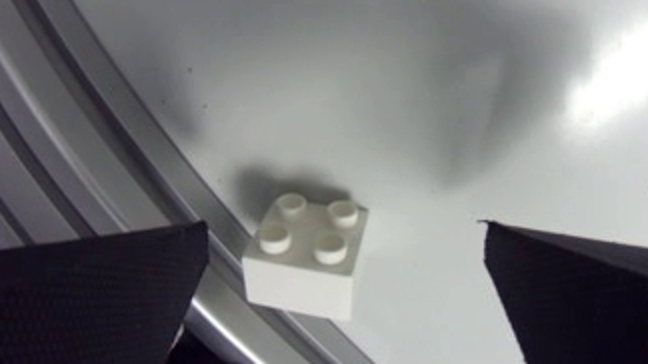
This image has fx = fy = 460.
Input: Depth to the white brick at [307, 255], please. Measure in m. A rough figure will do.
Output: It's roughly 0.13 meters from the lens.
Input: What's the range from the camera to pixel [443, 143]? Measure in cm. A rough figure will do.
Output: Approximately 13 centimeters.
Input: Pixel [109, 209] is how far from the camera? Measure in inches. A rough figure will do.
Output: Estimated at 5 inches.
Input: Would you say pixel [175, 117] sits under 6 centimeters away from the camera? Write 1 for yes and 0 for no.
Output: 0
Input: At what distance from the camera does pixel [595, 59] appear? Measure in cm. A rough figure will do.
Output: It's about 10 centimeters away.
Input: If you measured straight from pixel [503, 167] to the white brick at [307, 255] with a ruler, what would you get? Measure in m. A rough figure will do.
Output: Around 0.06 meters.
